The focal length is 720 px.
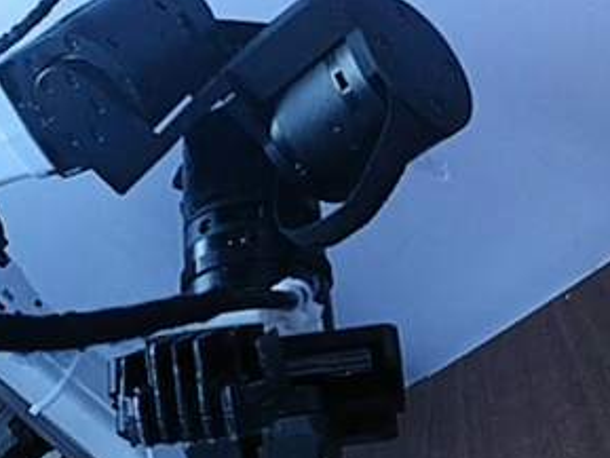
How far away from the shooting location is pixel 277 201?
0.270 metres

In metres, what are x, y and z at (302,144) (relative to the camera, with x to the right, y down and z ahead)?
(-0.001, -0.029, 0.246)

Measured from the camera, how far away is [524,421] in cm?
50.6

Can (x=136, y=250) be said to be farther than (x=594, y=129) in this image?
Yes

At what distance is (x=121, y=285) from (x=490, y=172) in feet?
1.236

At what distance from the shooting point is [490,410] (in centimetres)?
54.2

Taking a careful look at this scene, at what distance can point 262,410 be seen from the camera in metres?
0.165

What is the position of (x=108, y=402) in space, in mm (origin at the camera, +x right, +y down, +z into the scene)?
(-133, 117, 464)

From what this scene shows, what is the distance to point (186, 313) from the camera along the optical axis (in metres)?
0.166

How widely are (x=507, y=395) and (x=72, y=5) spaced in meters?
0.485

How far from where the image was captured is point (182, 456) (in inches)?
18.39

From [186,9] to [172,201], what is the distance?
38.6 cm

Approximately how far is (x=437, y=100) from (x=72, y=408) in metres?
0.337

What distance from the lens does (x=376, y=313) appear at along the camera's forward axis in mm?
691

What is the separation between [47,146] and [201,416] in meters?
0.171

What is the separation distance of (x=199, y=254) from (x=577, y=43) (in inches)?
17.06

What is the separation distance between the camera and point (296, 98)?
0.243 metres

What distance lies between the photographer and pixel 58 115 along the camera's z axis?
27.7cm

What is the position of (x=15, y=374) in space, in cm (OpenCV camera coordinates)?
(-19.5, 9.7, 45.0)
